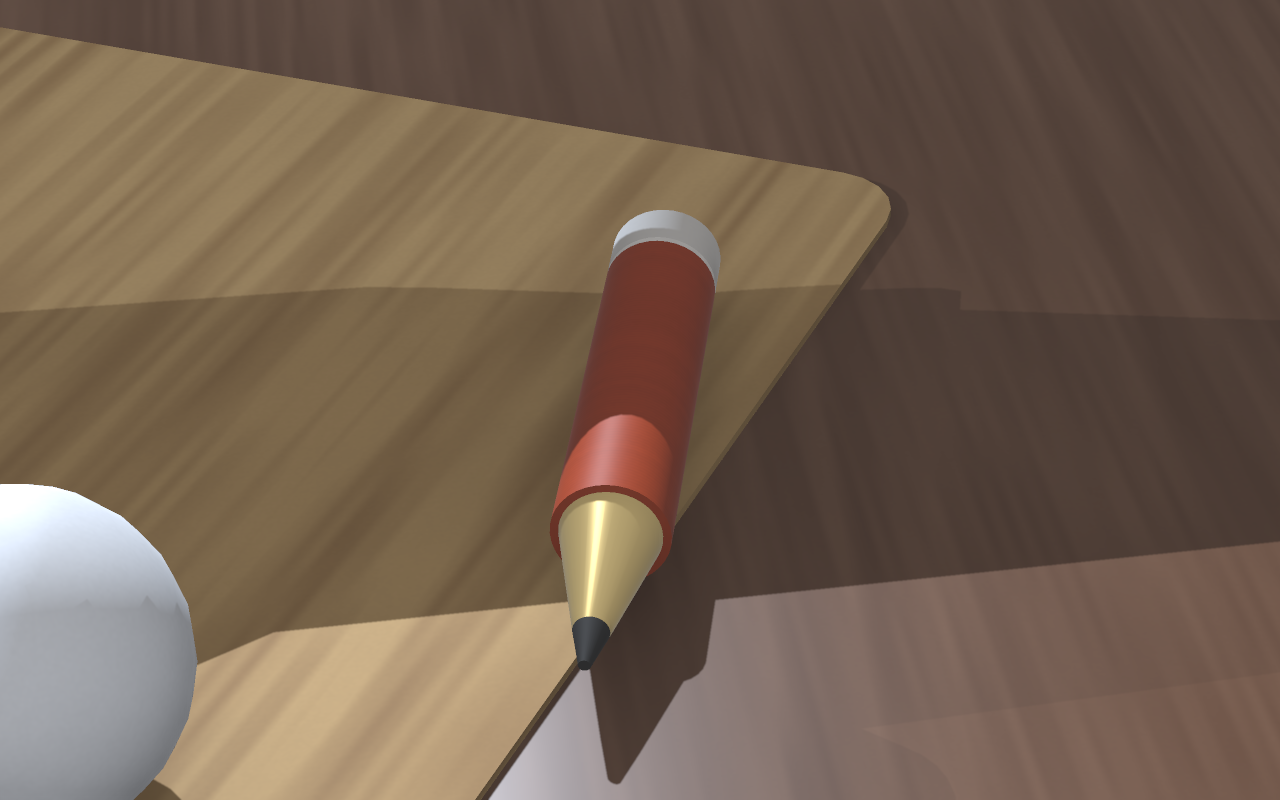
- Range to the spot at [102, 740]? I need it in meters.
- 0.35 m
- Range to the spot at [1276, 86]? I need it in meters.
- 0.51 m
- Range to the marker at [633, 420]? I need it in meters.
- 0.41 m
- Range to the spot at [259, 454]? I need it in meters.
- 0.44 m
